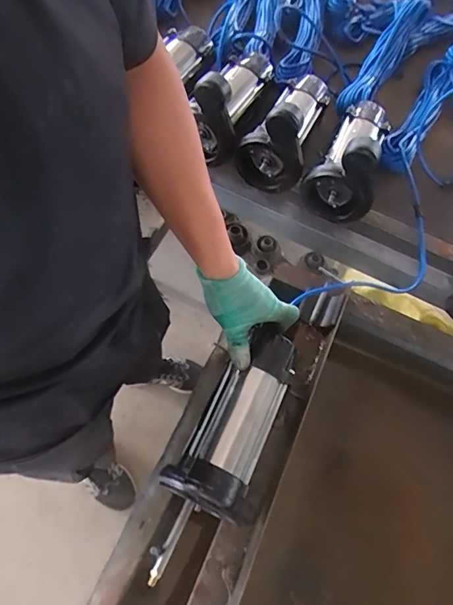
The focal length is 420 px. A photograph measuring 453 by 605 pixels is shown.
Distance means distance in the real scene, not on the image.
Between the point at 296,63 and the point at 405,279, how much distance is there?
50.9cm

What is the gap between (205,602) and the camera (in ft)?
1.673

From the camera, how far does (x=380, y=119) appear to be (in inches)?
30.61

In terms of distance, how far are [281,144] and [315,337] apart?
12.54 inches

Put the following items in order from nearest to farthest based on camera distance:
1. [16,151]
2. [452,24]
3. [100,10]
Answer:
1. [16,151]
2. [100,10]
3. [452,24]

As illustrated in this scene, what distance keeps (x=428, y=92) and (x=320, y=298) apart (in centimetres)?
59.3

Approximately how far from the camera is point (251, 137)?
718 millimetres

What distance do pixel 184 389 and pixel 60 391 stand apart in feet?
3.187

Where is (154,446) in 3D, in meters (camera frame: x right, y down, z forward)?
(-0.222, 0.442, 1.298)

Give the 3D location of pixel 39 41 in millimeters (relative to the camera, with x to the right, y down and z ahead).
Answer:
(-99, -137, 223)

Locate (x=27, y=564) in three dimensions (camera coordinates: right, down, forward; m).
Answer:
(-0.511, 0.674, 1.086)

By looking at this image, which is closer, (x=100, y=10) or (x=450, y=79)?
(x=100, y=10)

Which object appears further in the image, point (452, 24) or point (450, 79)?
point (452, 24)

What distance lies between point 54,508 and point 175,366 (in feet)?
1.695

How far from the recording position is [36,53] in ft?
0.726

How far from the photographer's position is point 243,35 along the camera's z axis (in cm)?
87.6

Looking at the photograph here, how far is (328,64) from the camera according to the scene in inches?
35.28

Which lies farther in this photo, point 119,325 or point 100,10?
point 119,325

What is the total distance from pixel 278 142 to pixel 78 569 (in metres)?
1.147

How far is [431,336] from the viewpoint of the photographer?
0.678 m

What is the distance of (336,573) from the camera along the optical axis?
2.261 feet

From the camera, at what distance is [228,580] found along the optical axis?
51.6 cm

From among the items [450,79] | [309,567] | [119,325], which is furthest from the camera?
[450,79]
